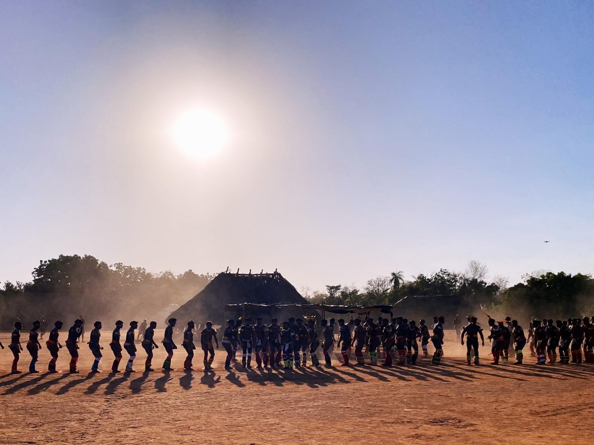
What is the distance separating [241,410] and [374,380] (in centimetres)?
643

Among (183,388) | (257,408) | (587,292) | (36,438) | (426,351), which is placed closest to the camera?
(36,438)

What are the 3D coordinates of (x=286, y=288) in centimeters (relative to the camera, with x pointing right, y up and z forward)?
(-78, -473, 3934)

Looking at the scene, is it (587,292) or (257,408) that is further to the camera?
(587,292)

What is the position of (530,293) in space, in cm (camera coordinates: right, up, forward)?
(2078, -638, 4968)

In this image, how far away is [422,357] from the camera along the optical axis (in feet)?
82.8

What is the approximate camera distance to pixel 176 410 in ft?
38.2

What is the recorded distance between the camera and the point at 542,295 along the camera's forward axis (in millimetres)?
49207

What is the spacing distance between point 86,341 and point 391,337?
26.0 meters

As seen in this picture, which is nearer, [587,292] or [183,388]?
[183,388]

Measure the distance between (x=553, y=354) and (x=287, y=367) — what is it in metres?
10.3

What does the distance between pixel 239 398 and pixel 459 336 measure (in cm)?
2910

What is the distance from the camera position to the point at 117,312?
7596 centimetres

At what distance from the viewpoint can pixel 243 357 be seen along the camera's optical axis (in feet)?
70.3

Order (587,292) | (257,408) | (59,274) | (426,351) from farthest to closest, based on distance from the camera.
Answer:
(59,274) > (587,292) > (426,351) > (257,408)

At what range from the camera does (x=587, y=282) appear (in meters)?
48.6

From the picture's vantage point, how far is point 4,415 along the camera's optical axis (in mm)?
10643

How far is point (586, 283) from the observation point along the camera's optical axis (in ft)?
159

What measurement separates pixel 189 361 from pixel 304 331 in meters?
4.63

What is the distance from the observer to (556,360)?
22.6 m

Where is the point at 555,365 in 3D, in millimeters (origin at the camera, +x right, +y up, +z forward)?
(9747, -5387, 21085)

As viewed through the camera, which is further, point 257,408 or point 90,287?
point 90,287

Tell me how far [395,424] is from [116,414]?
5.52 metres
